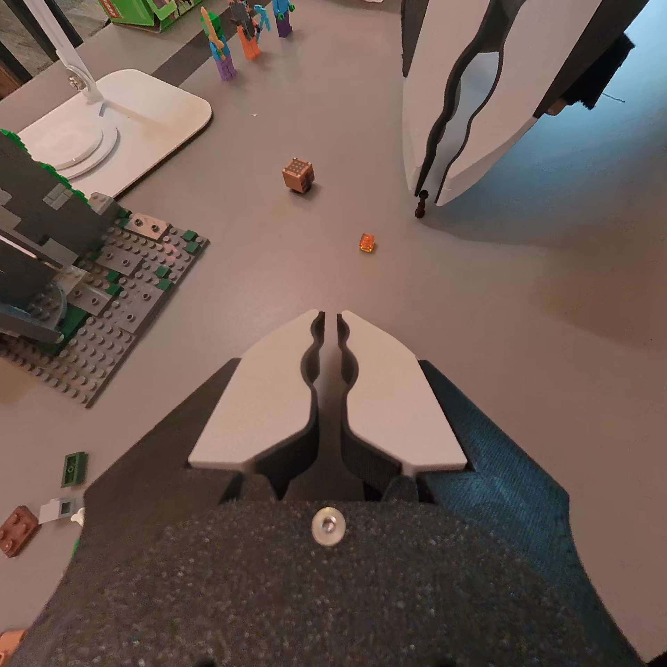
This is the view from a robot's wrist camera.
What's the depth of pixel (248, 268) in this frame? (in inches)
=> 7.5 in.
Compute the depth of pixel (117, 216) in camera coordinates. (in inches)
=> 8.4 in.
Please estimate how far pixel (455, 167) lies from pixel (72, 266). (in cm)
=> 25.6 cm.
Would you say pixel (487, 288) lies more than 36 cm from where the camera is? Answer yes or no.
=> No.
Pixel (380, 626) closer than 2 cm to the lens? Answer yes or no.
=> No.
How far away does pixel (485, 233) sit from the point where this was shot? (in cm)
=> 17.9 cm.
